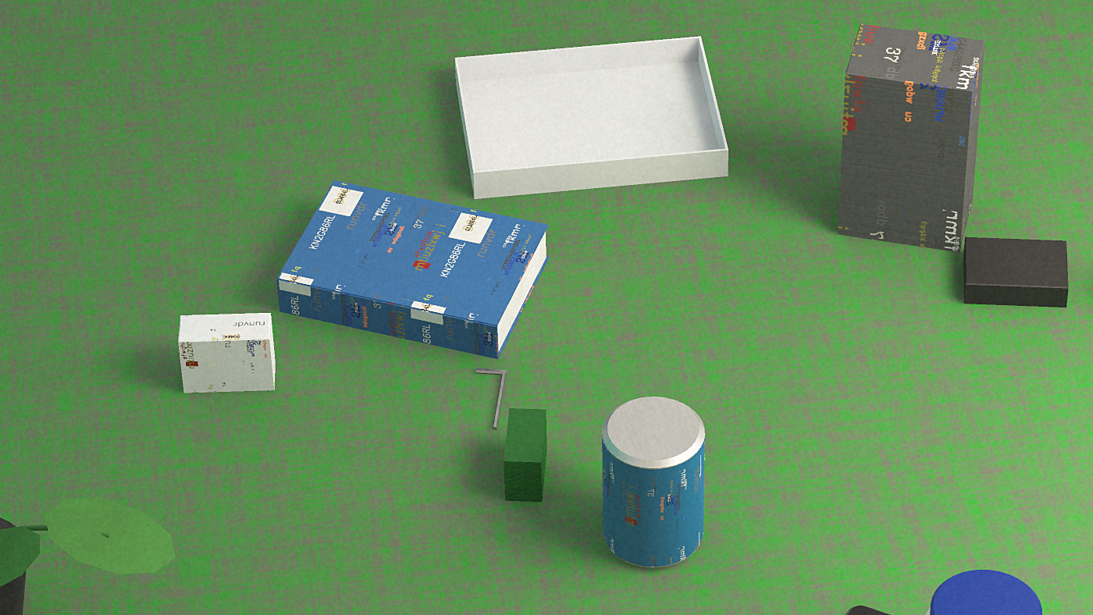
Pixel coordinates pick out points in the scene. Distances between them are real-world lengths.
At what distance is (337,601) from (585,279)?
393mm

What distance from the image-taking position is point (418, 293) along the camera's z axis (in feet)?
9.496

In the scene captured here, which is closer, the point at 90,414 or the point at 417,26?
the point at 90,414

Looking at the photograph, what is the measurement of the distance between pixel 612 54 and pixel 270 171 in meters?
0.310

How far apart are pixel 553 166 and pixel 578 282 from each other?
117 millimetres

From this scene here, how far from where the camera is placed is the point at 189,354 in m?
2.838

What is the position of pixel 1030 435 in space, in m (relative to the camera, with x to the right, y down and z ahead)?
(0.366, 0.097, 2.815)

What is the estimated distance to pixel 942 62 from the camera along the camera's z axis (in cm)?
288.5

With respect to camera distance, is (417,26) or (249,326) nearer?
(249,326)

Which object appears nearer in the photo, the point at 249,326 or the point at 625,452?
the point at 625,452

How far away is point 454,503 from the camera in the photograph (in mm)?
2773

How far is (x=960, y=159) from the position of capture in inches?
114.44

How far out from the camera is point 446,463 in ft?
9.200

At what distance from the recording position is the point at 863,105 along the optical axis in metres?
2.895

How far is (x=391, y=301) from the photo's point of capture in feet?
9.474

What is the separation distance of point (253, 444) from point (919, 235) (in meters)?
0.564

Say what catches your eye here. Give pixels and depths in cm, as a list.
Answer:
- can [653, 481]: 265.5 cm

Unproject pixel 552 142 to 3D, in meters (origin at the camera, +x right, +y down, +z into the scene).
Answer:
(0.005, -0.137, 3.077)
